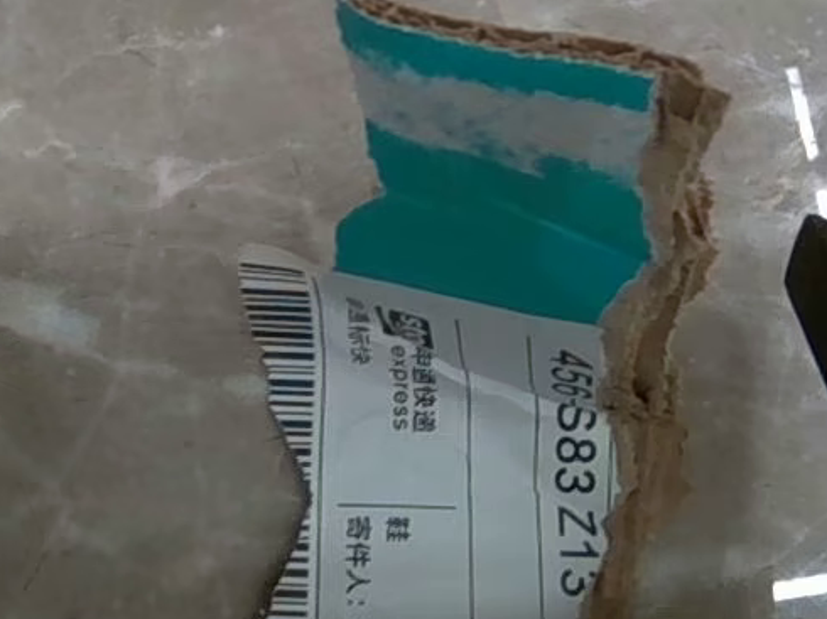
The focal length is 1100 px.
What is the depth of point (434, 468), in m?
0.148
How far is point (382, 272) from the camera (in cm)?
15.5
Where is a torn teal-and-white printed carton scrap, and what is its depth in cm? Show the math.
Location: (461, 484)
Edge pixels: (275, 422), (675, 479)
Span in pixels = sqrt((675 - 275)**2 + (479 - 422)**2) = 404 px
Real span ~ 5.5 cm
Depth = focal length * real span / span in pixels = 1100 * 5.5 / 404 = 15.0 cm
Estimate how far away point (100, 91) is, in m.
0.161
